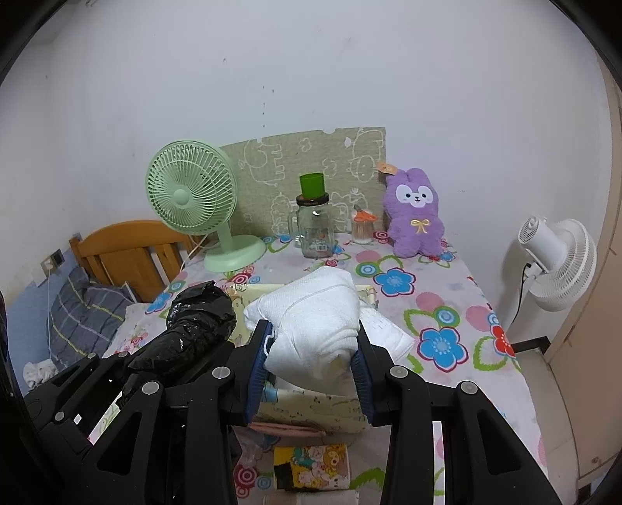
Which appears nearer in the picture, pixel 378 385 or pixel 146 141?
pixel 378 385

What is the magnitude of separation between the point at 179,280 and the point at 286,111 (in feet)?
1.66

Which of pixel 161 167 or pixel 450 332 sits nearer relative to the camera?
pixel 450 332

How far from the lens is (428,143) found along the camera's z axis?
1.626ft

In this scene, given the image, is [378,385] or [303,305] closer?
[378,385]

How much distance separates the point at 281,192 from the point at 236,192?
0.20 meters

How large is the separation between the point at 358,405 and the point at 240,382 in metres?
0.14

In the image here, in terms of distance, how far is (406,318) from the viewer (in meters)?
0.36

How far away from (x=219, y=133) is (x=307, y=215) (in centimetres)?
35.3

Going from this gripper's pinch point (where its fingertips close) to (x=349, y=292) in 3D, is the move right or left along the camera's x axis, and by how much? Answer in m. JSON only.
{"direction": "right", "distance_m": 0.020}

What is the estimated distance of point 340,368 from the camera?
0.10 metres

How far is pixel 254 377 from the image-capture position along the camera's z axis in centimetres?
8.1

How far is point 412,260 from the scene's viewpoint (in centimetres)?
49.4

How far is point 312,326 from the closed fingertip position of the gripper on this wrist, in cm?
3.1

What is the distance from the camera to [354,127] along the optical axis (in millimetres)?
510

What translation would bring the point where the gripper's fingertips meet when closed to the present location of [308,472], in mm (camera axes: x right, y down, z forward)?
(-2, 164, 39)

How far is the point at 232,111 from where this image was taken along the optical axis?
20.17 inches

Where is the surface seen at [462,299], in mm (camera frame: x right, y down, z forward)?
(278, 60, 368)

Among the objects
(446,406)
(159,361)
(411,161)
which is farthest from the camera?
(411,161)

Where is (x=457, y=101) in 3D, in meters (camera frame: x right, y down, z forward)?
(0.379, -0.421, 0.416)

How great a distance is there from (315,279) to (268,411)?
0.526 ft

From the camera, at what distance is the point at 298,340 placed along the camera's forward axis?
9.8 cm

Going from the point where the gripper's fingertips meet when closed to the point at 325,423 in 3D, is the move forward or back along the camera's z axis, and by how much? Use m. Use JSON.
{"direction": "forward", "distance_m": 0.074}

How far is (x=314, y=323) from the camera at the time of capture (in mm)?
101

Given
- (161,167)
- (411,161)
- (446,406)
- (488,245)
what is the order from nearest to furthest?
(446,406)
(161,167)
(411,161)
(488,245)

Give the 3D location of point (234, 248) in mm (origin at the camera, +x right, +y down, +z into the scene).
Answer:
(-196, -47, 608)

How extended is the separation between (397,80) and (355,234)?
16.38 inches
